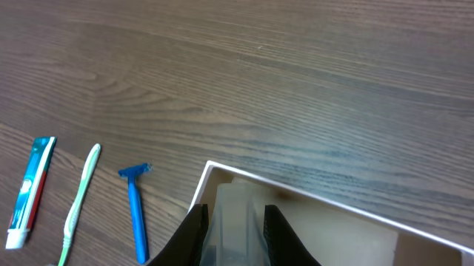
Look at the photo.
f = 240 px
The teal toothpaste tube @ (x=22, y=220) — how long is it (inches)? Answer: about 5.7 inches
